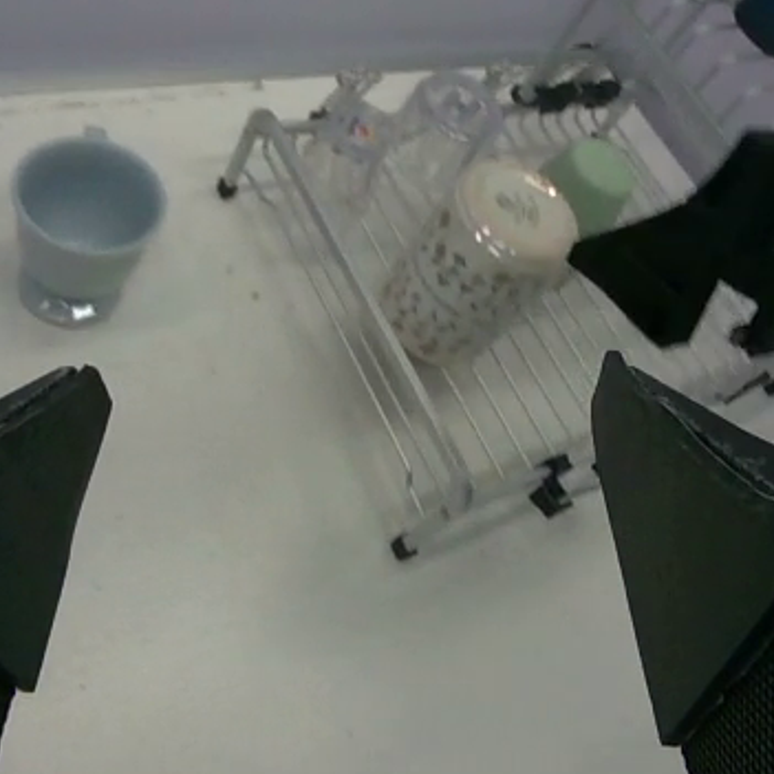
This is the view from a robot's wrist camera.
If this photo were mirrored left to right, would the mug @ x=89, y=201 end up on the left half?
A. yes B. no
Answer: B
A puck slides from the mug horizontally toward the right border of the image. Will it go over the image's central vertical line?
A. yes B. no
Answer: A
